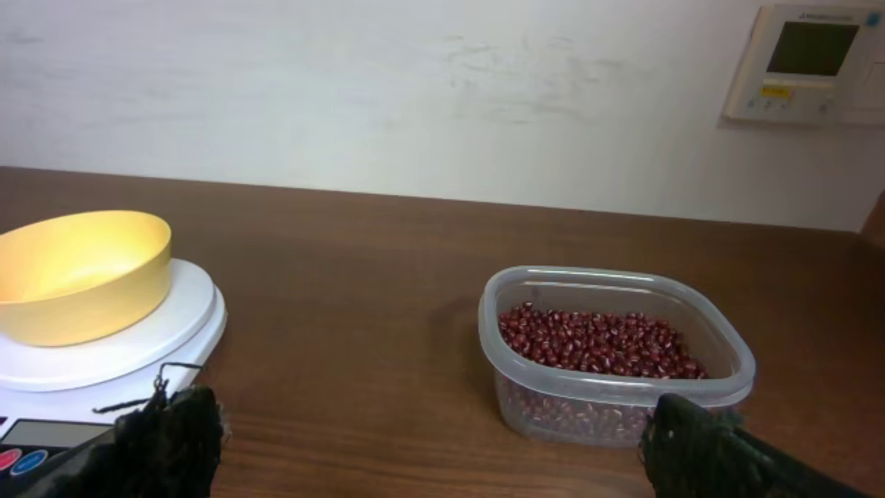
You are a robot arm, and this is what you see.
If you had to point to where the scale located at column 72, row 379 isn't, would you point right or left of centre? right
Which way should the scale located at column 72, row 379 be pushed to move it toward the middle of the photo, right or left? right
